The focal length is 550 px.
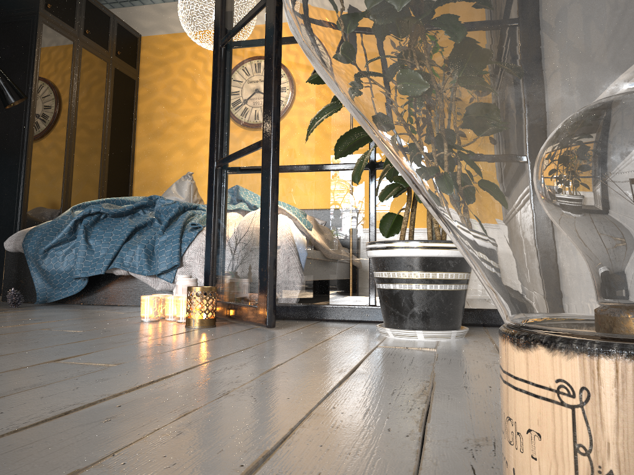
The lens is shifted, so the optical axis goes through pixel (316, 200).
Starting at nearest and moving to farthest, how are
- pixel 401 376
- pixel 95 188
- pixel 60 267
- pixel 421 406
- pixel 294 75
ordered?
pixel 421 406 < pixel 401 376 < pixel 294 75 < pixel 60 267 < pixel 95 188

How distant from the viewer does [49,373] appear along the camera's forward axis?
3.37 ft

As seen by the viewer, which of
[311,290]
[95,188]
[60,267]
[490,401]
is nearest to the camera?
[490,401]

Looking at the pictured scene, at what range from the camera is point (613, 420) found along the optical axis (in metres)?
0.25

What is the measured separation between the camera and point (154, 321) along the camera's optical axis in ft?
6.84

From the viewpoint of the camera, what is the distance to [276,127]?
75.4 inches

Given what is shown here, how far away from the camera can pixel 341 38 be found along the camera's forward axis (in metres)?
0.29

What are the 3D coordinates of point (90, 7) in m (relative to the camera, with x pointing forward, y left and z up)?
(4.89, 2.02, 1.72)

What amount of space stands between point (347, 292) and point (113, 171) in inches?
144

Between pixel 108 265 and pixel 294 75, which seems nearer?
pixel 294 75

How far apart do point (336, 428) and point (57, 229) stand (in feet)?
9.36

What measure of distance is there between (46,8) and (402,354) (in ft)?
14.0

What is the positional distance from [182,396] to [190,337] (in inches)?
31.1

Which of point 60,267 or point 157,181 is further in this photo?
point 157,181

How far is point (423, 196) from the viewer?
33cm

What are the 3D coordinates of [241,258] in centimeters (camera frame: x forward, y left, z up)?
(208, 29, -22)

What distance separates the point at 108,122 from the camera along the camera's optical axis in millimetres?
5105

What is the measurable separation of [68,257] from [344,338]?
198 centimetres

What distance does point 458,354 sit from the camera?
1358mm

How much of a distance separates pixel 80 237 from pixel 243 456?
267 cm

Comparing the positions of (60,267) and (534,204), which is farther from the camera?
(60,267)

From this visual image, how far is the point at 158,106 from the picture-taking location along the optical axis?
558 centimetres

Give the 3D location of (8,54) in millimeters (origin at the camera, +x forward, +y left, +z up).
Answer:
(4280, 2412, 1137)
